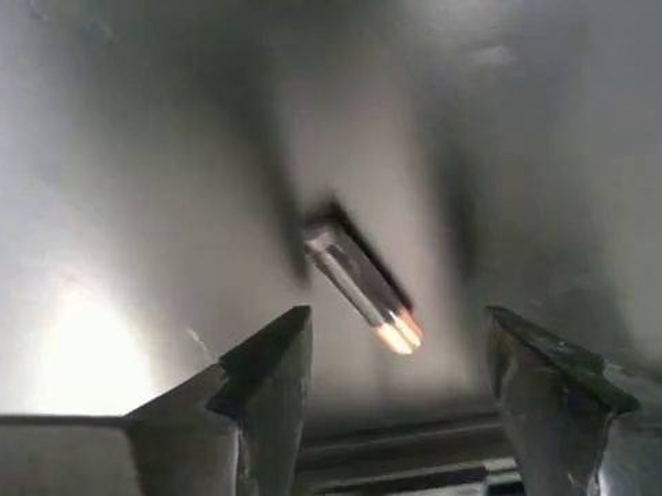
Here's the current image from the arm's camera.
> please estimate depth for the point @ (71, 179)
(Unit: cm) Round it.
Approx. 10cm
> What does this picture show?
A small dark cylinder with a shiny copper-coloured end, possibly a battery, is on a grey surface in front of two gripper fingers.
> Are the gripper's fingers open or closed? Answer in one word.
Open
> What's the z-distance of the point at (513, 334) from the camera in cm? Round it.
Approx. 9cm
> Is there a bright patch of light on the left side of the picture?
Yes, there is a bright glare at the lower left.
